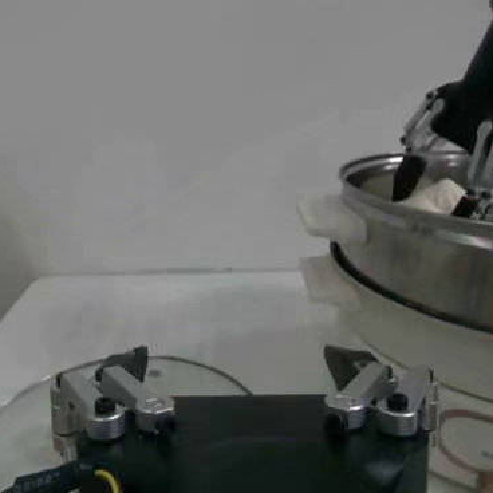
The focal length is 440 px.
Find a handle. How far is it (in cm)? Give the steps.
Pixel: (334, 223)
Edge pixels: (300, 219), (362, 219)
Span in pixels = 362 - 300 = 62 px
True span: about 5.0 cm
Distance from the camera = focal length * true span / span in pixels = 440 * 5.0 / 62 = 35.5 cm
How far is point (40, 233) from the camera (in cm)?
70.8
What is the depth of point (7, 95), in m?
0.632
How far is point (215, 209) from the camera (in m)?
0.694
